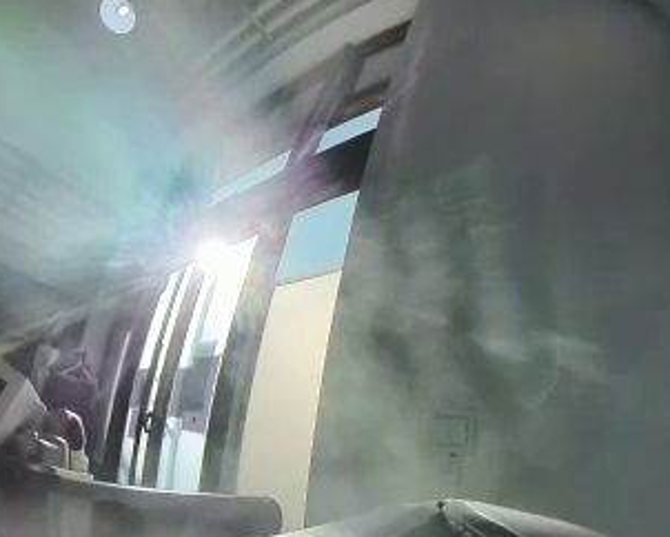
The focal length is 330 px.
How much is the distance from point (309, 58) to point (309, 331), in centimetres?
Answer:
279.9 centimetres
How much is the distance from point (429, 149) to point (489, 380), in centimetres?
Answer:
76.7 centimetres
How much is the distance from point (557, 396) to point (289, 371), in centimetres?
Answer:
113.5 centimetres
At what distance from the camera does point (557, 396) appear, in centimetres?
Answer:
47.6 centimetres
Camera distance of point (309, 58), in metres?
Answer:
3.125 metres
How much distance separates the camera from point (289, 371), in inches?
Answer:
55.9 inches
